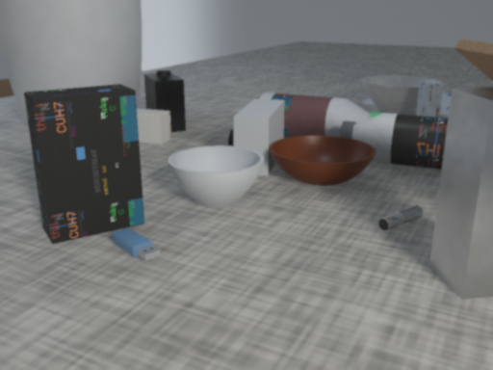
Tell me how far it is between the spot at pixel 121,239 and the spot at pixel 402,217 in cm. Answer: 21.7
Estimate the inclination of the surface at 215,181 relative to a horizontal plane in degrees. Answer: 70
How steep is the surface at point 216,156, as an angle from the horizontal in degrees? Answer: 68
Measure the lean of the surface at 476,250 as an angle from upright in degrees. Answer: 0
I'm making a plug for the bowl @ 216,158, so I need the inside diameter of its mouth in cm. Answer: 7.7
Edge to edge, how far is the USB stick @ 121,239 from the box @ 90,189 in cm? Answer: 1.9
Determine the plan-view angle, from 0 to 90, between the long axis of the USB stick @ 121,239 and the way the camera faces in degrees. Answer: 42
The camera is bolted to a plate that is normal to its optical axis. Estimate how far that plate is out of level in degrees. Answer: 70
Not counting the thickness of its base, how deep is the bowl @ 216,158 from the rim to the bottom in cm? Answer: 3.7
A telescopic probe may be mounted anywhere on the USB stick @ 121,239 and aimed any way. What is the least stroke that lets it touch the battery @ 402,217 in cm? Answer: 17.2
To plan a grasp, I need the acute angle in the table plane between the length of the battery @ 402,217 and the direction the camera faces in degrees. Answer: 52
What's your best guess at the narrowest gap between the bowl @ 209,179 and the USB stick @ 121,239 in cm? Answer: 6.6
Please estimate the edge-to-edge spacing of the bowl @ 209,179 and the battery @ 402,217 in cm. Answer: 10.7
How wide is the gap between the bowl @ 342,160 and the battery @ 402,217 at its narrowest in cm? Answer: 6.9
